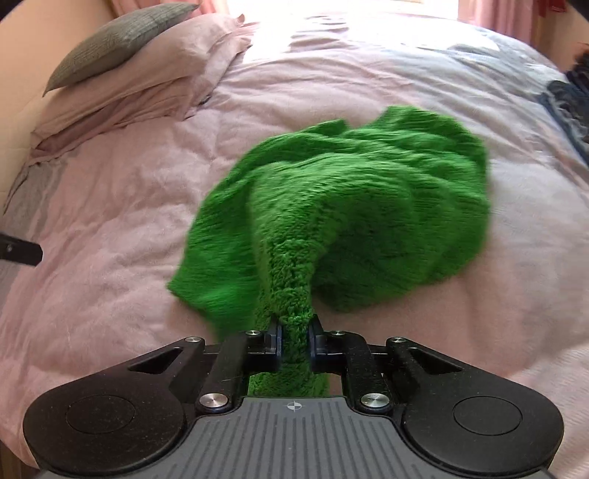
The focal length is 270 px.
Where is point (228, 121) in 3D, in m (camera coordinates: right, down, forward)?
(-0.121, -0.240, 0.448)

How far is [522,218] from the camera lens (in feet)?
0.776

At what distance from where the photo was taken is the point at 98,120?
1.754ft

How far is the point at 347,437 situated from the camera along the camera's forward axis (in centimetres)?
4.6

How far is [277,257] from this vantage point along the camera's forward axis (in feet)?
0.456

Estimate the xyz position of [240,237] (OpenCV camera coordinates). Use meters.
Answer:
(-0.055, -0.018, 0.277)

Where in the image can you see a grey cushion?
[122, 33]

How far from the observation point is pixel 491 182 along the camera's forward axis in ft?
0.917

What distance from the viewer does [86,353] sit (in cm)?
23.9

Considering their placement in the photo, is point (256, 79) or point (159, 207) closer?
point (159, 207)

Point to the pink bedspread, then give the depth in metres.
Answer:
(103, 258), 0.318 metres

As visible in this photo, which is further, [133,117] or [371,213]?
[133,117]

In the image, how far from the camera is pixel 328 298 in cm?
23.2

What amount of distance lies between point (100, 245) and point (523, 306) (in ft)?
1.780

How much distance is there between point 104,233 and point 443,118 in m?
0.539

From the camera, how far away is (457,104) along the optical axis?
0.385 meters

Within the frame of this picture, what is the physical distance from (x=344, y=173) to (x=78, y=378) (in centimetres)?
35.6

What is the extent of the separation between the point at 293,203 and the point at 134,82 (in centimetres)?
62.3

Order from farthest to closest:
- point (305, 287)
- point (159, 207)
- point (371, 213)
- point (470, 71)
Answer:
point (470, 71), point (159, 207), point (371, 213), point (305, 287)

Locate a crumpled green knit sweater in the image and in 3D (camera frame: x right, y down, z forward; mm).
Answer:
(353, 206), at (37, -31, 173)
